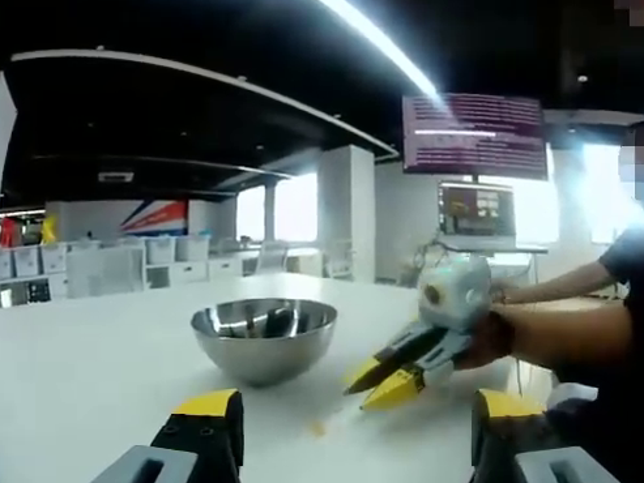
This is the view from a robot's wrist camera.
Nearer to camera: the point at (238, 324), or the point at (451, 321)?
Answer:
The point at (451, 321) is nearer.
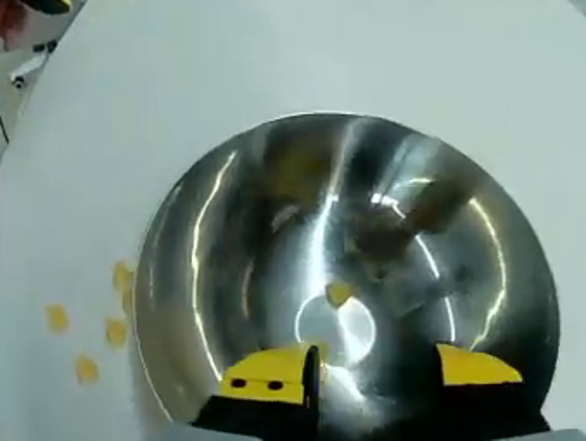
Nearer to camera: the point at (431, 256), or the point at (171, 158)?
Answer:
The point at (431, 256) is nearer.
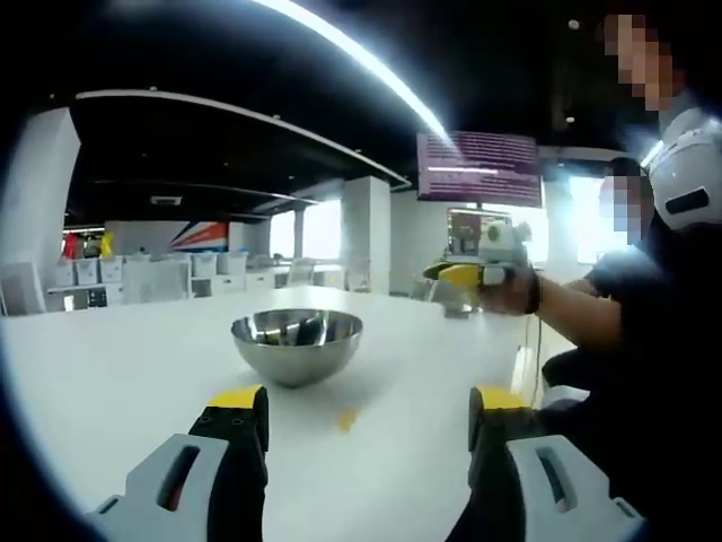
Nearer to camera: the point at (522, 313), or the point at (202, 261)?
Answer:
The point at (522, 313) is nearer.
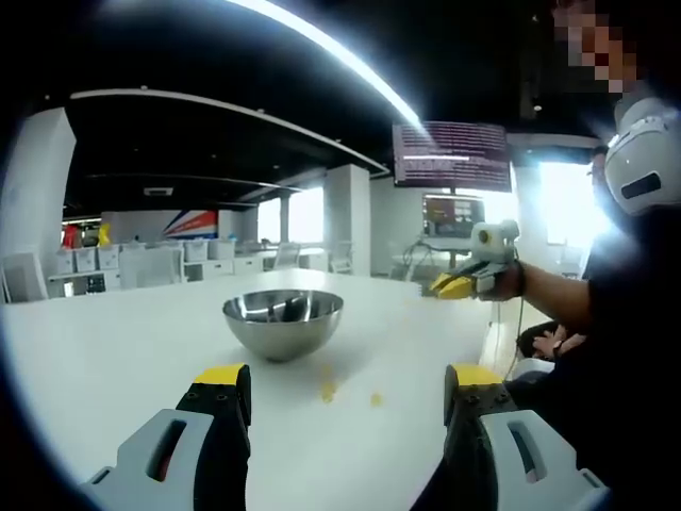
Nearer to camera: the point at (226, 286), or the point at (386, 231)?
Answer:
The point at (226, 286) is nearer.
